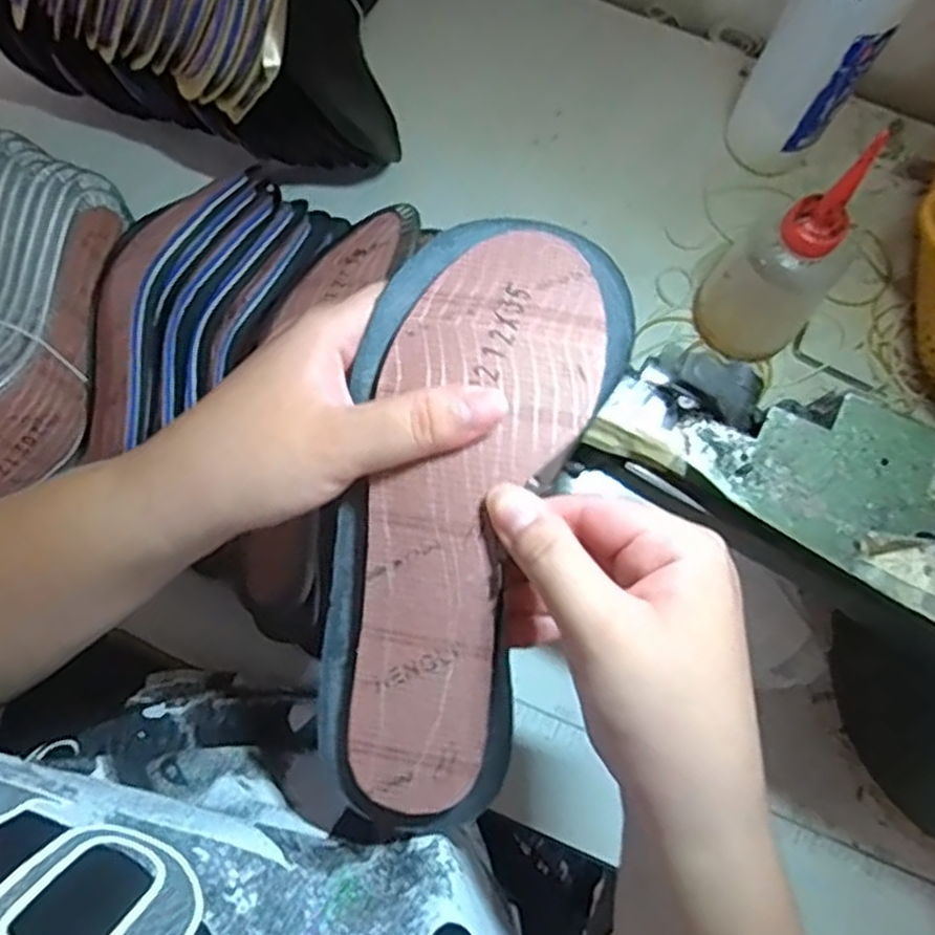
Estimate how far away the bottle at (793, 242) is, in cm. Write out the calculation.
Edges: (889, 130), (713, 349)
True size ≈ 15.5 cm
Apparent size = √((889 - 713)² + (349 - 130)²) = 281 px
Focal length ≈ 770 px
Depth = focal length × true size / apparent size = 770 × 15.5 / 281 = 42.5 cm
